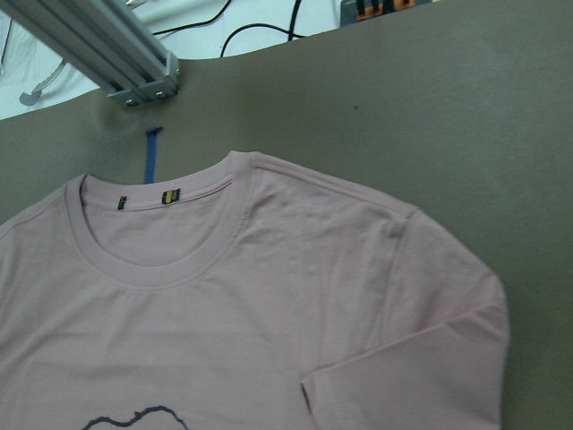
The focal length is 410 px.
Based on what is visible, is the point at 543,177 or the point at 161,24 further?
the point at 161,24

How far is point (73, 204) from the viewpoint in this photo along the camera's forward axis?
0.389 metres

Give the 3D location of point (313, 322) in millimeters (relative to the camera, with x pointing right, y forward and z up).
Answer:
(18, 285, -75)

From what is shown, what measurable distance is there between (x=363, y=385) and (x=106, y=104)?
13.69 inches

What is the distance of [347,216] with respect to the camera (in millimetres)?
298

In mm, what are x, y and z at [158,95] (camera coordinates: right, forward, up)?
(-118, 378, 108)

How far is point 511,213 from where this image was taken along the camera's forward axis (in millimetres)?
264

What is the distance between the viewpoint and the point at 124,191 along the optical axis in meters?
0.374

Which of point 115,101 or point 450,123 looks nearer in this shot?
point 450,123

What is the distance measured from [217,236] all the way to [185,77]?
0.159 m

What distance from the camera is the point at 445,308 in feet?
0.853

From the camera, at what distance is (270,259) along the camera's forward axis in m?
0.309

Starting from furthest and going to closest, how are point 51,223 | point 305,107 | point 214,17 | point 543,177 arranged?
point 214,17 > point 51,223 > point 305,107 > point 543,177

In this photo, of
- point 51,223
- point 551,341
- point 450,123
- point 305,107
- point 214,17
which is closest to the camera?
point 551,341

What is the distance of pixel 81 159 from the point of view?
403 millimetres

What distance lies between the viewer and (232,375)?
29.3 cm

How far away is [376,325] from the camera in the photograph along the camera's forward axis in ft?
0.886

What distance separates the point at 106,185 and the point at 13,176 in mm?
127

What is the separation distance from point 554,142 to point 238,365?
0.260m

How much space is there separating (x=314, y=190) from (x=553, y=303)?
0.552 feet

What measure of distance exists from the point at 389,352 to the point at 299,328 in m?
0.062

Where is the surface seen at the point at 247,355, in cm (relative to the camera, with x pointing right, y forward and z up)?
(-2.8, 29.4, -10.0)

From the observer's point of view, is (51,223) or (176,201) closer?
(176,201)
